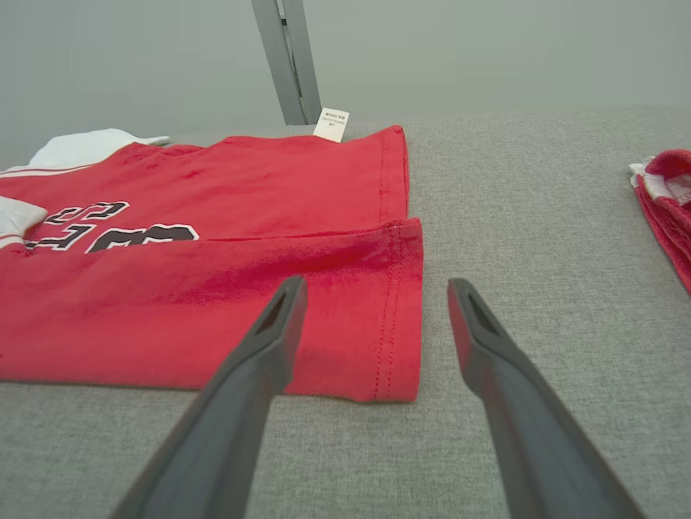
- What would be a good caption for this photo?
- A gripper reaches toward a partly folded red shirt with black and white lettering.
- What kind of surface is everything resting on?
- Everything rests on a flat surface that looks covered in grey woven fabric.
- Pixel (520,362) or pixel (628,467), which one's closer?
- Pixel (520,362).
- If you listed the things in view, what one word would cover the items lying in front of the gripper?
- Clothes
